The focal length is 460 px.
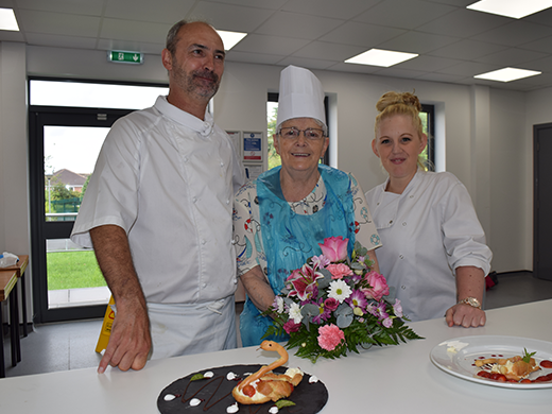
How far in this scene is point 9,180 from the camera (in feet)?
16.1

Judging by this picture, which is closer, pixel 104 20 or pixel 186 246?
pixel 186 246

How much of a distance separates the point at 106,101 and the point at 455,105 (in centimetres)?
516

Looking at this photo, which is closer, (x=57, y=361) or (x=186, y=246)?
(x=186, y=246)

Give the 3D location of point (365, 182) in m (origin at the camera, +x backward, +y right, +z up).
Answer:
(-6.52, 1.29, 0.36)

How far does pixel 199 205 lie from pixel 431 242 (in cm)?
94

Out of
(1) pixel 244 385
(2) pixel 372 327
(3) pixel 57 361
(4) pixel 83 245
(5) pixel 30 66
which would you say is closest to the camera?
(1) pixel 244 385

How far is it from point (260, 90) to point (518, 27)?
2.97 meters

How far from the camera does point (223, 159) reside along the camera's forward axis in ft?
5.81

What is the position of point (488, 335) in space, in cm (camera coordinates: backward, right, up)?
(-118, 56, -34)

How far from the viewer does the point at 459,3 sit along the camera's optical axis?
3.93 metres

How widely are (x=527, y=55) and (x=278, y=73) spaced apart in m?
3.10

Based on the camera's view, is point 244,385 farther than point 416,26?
No

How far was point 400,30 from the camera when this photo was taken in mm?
4599

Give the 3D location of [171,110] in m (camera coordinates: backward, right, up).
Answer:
(-1.70, -0.39, 0.36)

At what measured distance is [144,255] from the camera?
158 cm

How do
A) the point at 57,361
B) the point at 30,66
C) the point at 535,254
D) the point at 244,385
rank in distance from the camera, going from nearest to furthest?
the point at 244,385
the point at 57,361
the point at 30,66
the point at 535,254

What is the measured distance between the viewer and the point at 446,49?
5.27m

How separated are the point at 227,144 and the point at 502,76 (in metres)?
6.24

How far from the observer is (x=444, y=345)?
1147 mm

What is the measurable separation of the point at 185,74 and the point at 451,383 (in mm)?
1350

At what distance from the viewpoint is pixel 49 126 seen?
524cm

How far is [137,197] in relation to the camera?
1541mm
